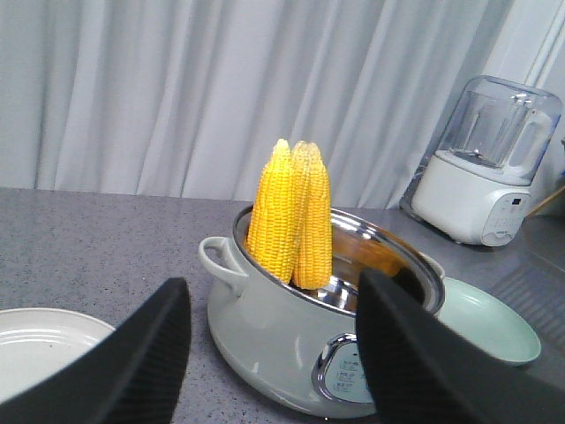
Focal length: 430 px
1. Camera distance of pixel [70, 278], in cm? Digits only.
52.1
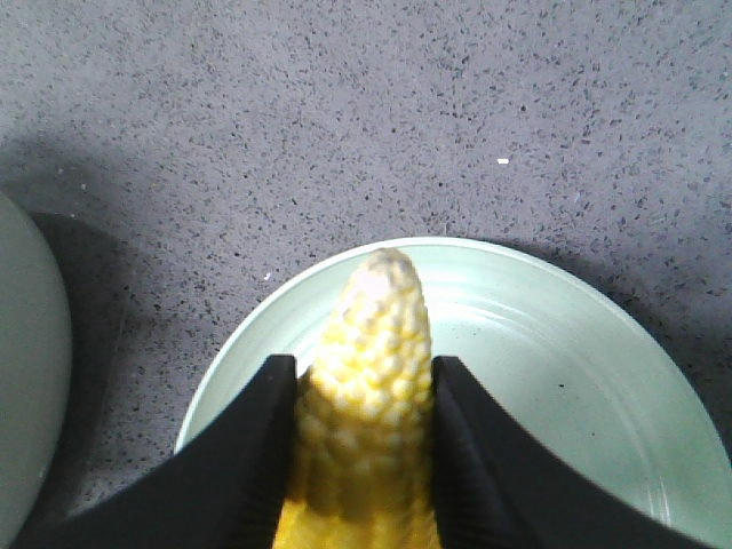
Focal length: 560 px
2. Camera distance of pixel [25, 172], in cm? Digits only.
34.8
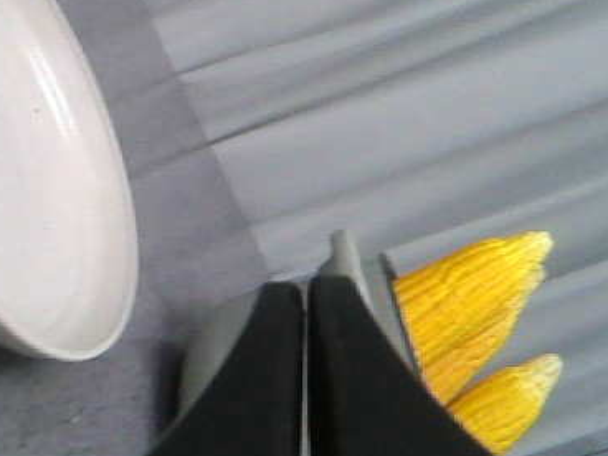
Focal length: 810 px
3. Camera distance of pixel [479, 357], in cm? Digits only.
56.3
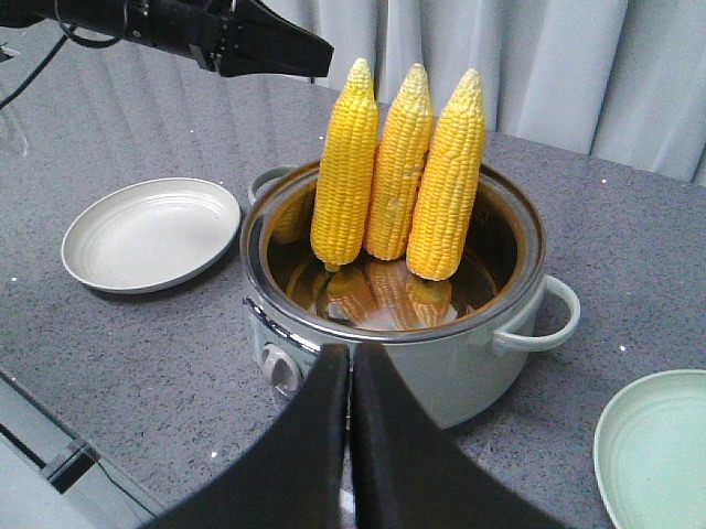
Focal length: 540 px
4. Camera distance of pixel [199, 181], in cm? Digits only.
68.8
